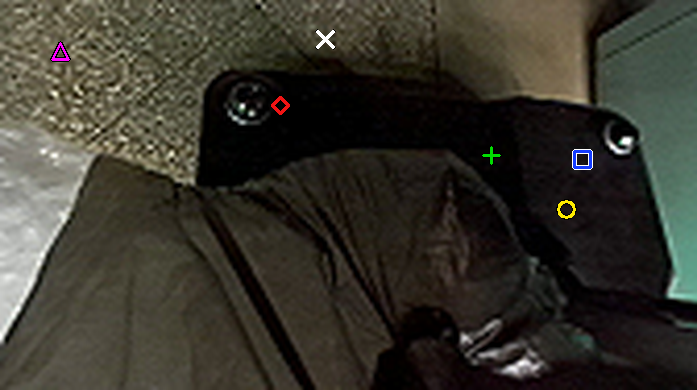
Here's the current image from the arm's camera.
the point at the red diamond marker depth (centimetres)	46
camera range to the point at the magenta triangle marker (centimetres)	67
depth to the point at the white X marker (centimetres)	79
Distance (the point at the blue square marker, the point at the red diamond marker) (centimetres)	43
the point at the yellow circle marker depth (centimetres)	51
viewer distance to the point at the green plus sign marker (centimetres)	51
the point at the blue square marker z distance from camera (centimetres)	54
